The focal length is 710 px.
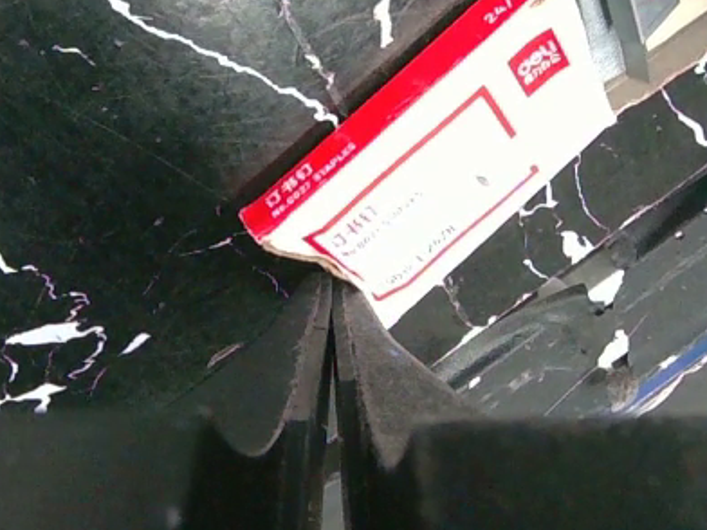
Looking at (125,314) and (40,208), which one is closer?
(40,208)

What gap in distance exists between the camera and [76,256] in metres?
0.123

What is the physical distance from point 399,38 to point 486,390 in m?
0.120

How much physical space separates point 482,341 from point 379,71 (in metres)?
0.092

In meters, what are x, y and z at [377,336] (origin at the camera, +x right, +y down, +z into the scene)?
(0.004, 0.011, 0.115)

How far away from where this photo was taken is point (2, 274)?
119mm

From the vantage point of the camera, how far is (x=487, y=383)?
20.9cm

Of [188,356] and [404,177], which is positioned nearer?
[404,177]

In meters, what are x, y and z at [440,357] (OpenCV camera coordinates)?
(0.022, 0.023, 0.184)

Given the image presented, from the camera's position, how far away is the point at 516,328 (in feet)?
0.645

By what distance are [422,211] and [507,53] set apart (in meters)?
0.032

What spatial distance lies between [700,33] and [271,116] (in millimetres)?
94

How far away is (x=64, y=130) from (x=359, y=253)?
0.056m

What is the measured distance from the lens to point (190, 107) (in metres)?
0.115

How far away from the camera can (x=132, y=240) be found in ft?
0.413

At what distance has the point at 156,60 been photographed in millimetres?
108

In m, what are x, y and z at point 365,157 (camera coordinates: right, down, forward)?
(0.002, -0.019, 0.122)

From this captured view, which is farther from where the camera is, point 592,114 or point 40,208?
point 592,114

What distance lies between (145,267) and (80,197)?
0.020 metres

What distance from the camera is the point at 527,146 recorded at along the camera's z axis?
13.3 centimetres

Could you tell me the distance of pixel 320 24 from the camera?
0.116m
